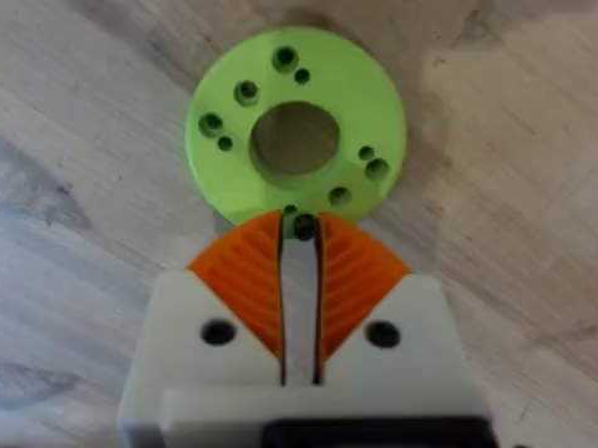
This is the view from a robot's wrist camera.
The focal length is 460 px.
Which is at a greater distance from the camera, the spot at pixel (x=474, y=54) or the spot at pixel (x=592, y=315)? Farther: the spot at pixel (x=592, y=315)
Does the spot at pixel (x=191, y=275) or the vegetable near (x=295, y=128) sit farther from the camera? The vegetable near (x=295, y=128).
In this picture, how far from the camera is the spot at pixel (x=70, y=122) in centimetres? I'd estimate 19.8 centimeters.
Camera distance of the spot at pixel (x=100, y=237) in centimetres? Close to 22.3 centimeters.
